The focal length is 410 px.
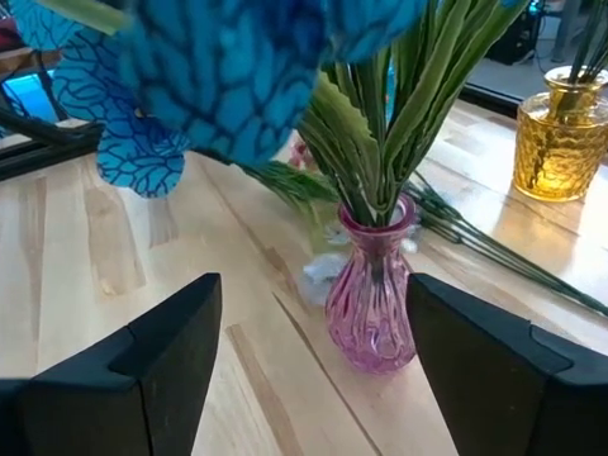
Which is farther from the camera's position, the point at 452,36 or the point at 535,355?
the point at 452,36

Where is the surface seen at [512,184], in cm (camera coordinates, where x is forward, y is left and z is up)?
(39.6, -19.7, 4.1)

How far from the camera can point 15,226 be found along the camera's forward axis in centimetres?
44.4

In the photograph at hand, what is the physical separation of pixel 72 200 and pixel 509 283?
18.21 inches

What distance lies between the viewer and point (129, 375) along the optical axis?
5.7 centimetres

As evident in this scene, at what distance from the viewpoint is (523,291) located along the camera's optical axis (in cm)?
29.4

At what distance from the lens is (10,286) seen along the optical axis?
361mm

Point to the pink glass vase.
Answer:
[373,300]

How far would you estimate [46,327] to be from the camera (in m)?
0.32

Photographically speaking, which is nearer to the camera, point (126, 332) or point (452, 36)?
point (126, 332)

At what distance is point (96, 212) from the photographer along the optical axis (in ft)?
1.46

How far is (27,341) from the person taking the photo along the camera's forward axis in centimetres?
30.7

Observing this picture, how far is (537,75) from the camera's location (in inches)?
107.37

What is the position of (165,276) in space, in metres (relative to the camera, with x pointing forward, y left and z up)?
(0.349, 0.120, -0.042)

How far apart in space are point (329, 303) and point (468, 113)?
393mm

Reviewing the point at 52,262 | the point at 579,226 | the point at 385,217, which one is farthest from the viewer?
the point at 52,262

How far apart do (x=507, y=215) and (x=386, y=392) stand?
202 mm
